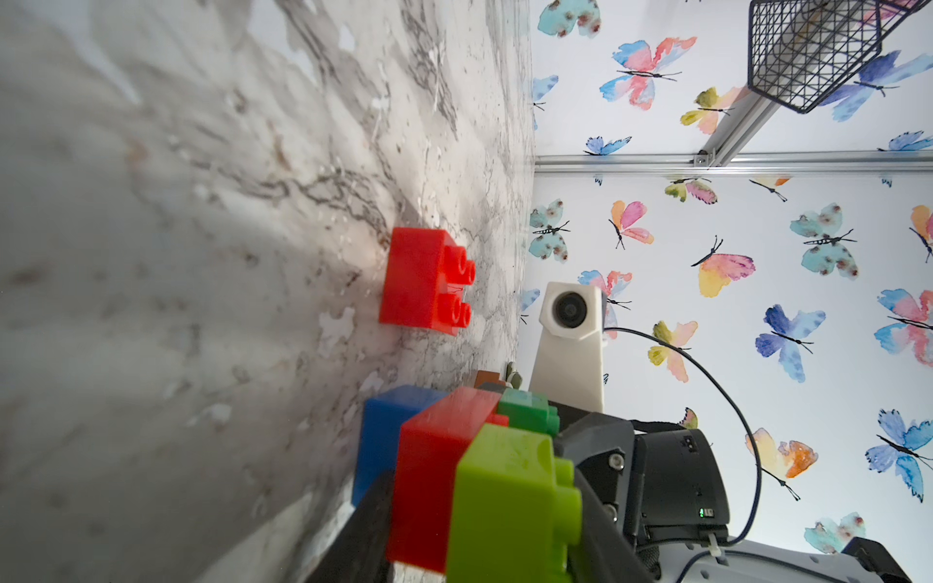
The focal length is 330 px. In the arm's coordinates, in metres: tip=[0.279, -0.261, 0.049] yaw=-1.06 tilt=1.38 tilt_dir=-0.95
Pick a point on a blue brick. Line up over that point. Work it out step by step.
Blue brick: pixel (400, 403)
Where the gripper would land: (356, 462)
Gap right in the image ~ 0.011 m
Gap up in the image ~ 0.015 m
Image right, in the arm's axes = (cos(yaw), sin(yaw)) = (cos(-1.06), sin(-1.06)) = (0.489, -0.872)
Image up, in the arm's axes = (-sin(yaw), cos(yaw)) = (0.872, 0.489)
Move = gap right * image right + gap up * image up = 0.011 * (0.489, -0.872) + 0.015 * (0.872, 0.489) = (0.018, -0.002) m
New position = tip + move = (0.279, -0.261) + (0.018, -0.002) = (0.297, -0.263) m
Length of the move = sqrt(0.018**2 + (-0.002)**2) = 0.018 m
Lined up already (within 0.02 m)? 0.018 < 0.02, so yes
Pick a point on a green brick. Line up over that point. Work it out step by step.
Green brick: pixel (516, 517)
Where the gripper would land: (356, 462)
Gap right in the image ~ -0.025 m, ignoring height (the point only appears right of the landing spot because of the viewpoint)
Gap up in the image ~ 0.024 m, ignoring height (the point only appears below the landing spot because of the viewpoint)
Image right, in the arm's axes = (cos(yaw), sin(yaw)) = (cos(-1.06), sin(-1.06)) = (0.489, -0.872)
Image up, in the arm's axes = (-sin(yaw), cos(yaw)) = (0.872, 0.489)
Move = gap right * image right + gap up * image up = -0.025 * (0.489, -0.872) + 0.024 * (0.872, 0.489) = (0.009, 0.034) m
New position = tip + move = (0.279, -0.261) + (0.009, 0.034) = (0.288, -0.227) m
Length of the move = sqrt(0.009**2 + 0.034**2) = 0.035 m
Lined up already (within 0.02 m)? 0.035 >= 0.02, so no
